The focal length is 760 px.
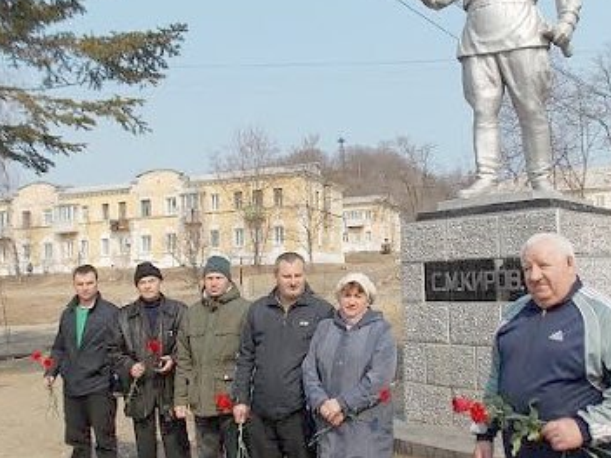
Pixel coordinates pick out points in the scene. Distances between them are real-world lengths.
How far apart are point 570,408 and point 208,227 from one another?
53.2m

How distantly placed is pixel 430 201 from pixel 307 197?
11.1m

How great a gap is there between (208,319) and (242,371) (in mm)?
574

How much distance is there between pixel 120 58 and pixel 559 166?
19242mm

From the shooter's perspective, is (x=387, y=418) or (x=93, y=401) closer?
(x=387, y=418)

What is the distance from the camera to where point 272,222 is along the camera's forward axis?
5139cm

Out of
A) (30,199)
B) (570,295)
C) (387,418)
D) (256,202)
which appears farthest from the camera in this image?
(30,199)

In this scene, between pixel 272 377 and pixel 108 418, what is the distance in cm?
194

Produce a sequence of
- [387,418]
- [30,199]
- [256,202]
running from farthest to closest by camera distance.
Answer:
[30,199], [256,202], [387,418]

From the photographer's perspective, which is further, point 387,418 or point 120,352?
point 120,352

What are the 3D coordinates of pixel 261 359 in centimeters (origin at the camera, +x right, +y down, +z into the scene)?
(-23, 70, 404)

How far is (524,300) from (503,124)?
60.1 feet

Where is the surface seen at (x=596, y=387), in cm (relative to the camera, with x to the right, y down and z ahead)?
(99, 54, 251)

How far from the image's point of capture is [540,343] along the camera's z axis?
2599 millimetres

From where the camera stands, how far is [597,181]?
175 feet

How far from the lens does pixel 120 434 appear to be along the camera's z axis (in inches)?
316

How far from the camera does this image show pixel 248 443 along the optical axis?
4.31 m

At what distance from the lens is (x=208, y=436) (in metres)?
4.63

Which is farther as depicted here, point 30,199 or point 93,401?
point 30,199

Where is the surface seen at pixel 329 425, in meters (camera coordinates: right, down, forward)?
(0.12, 0.96, 3.67)

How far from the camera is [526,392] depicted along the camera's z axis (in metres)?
2.60

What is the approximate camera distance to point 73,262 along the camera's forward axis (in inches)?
2513

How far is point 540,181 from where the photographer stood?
19.1ft
